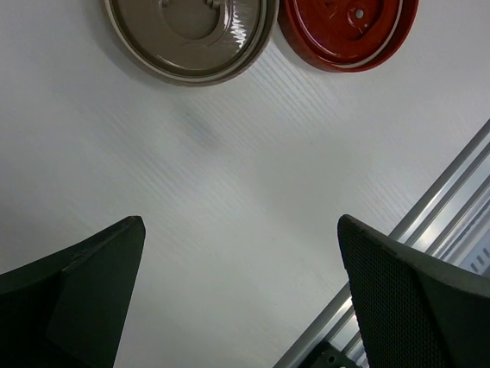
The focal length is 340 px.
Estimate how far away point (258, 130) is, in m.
0.263
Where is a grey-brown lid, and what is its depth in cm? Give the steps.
Position in the image: (195, 28)
Edges: (115, 29), (271, 29)
Span in pixels = 271 - 115 = 156 px
Physical span ≈ 10.4 cm
Depth = focal length * physical span / span in pixels = 340 * 10.4 / 156 = 22.7 cm
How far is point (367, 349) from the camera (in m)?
0.115
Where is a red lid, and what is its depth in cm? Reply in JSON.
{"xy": [345, 21], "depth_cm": 25.9}
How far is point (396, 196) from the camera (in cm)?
32.0
